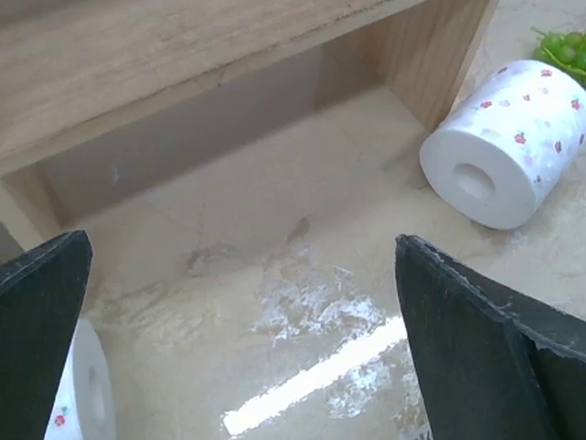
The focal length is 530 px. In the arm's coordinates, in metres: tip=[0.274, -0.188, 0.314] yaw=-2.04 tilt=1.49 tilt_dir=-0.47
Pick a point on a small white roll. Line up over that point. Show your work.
Small white roll: pixel (509, 160)
Where the gripper would land: (256, 437)
Gap right in the image ~ 0.201 m
Gap up in the image ~ 0.178 m
Image right, in the arm's axes = (cos(yaw), sin(yaw)) = (cos(-2.04), sin(-2.04)) = (-0.452, -0.892)
Image up, in the arm's axes = (-sin(yaw), cos(yaw)) = (0.892, -0.452)
Move = gap right * image right + gap up * image up = 0.201 * (-0.452, -0.892) + 0.178 * (0.892, -0.452) = (0.068, -0.260) m
New position = tip + move = (0.274, -0.188) + (0.068, -0.260) = (0.342, -0.448) m
Distance to move = sqrt(0.068**2 + (-0.260)**2) = 0.269 m
Lined up already (within 0.02 m)? 0.269 >= 0.02, so no
